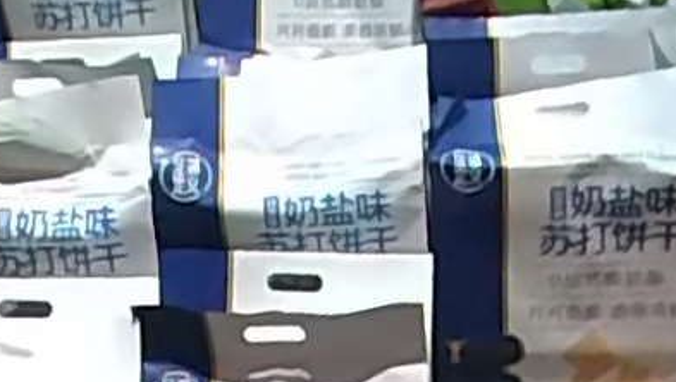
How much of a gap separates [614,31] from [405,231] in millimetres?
256

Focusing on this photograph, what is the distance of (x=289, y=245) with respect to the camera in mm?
890

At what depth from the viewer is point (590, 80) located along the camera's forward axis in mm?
923

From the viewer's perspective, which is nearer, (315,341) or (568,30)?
(315,341)

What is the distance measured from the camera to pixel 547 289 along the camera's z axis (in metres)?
0.900

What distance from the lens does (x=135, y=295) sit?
87.9cm

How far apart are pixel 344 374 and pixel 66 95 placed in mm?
305

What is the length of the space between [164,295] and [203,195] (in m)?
0.084

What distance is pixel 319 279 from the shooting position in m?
0.892

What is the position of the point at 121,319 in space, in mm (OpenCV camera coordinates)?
(-163, 96, 851)

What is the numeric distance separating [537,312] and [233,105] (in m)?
0.293

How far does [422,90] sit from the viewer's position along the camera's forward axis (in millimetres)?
962

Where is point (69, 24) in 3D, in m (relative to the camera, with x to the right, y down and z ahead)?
(-0.241, -0.149, 0.998)

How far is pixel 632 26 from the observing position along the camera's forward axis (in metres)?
0.960

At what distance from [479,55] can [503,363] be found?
25.7cm

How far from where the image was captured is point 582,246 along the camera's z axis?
88.8cm

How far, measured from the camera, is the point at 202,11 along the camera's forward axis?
1.074m

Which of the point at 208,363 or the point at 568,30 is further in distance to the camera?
the point at 568,30

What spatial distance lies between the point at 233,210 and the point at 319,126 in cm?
9.8

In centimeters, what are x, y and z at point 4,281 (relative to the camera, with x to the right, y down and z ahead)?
(-26.4, 7.1, 89.0)
